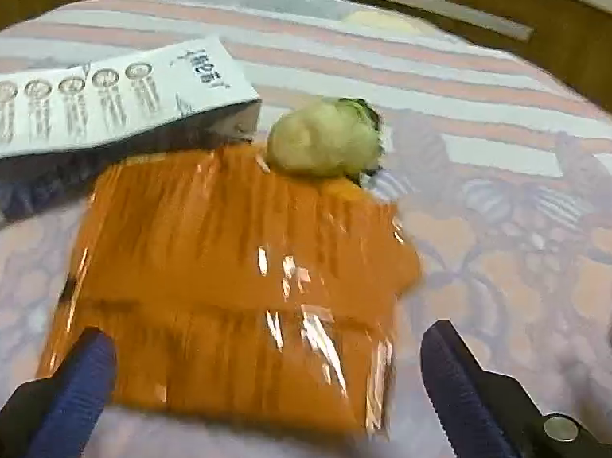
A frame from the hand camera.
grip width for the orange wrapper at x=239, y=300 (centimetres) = 7.7
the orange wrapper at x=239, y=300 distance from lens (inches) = 5.2
